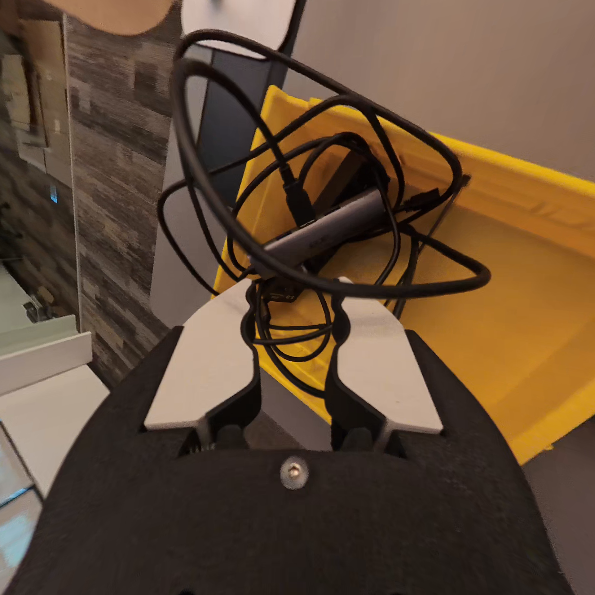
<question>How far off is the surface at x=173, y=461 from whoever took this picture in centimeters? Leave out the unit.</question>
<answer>5.1</answer>
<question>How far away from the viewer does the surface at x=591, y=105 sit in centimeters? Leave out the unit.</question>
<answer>17.1</answer>
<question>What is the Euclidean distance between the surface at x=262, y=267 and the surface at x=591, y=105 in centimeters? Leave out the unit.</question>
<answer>25.4</answer>
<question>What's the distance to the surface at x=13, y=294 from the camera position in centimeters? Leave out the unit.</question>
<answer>316.0</answer>
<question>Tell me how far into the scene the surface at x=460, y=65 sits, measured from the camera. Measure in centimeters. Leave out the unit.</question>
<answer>19.9</answer>
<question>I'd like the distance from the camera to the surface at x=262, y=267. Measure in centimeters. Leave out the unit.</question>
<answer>19.5</answer>
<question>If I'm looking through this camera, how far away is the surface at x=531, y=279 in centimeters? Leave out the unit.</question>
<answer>20.3</answer>
